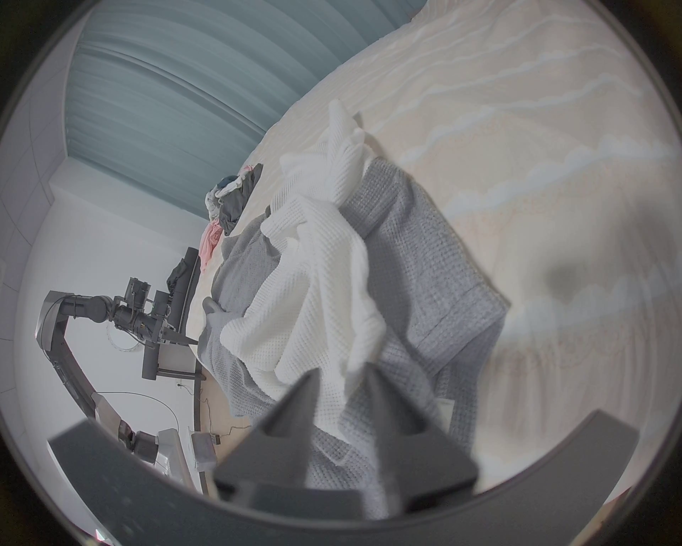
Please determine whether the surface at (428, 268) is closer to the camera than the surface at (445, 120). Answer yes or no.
Yes.

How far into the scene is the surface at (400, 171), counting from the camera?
Close to 13.2 centimetres.

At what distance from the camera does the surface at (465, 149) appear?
Estimated at 10.5 centimetres.

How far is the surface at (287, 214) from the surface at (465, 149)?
Around 15.2 centimetres, point to point.

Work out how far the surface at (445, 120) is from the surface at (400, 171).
7.2 centimetres or so.

